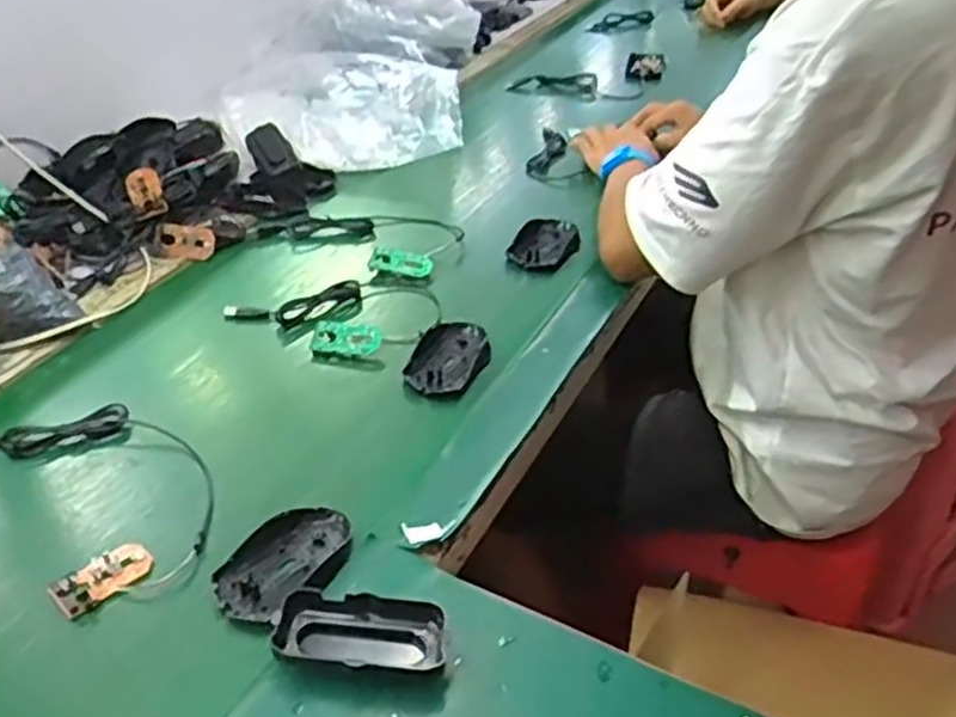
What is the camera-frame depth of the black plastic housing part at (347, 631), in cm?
55.1
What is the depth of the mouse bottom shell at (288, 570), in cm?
61.5
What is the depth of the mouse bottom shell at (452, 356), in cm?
80.4
